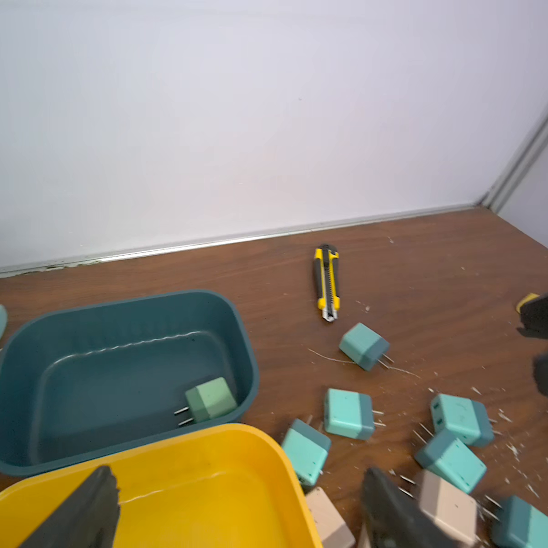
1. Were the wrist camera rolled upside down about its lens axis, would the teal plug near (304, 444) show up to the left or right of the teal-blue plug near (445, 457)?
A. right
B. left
A. right
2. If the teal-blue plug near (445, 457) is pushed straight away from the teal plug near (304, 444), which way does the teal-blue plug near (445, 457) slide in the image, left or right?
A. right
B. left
A. right
